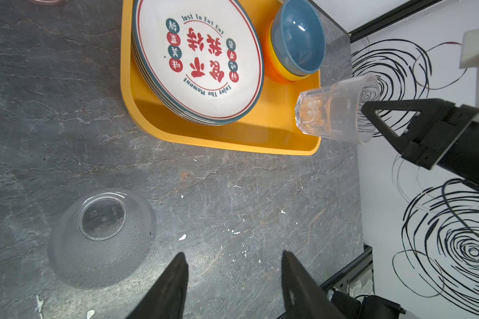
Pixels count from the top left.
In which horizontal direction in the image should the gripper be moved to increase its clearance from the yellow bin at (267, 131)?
left

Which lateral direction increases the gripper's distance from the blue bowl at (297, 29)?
left

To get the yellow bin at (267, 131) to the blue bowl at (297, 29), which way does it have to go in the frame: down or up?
up

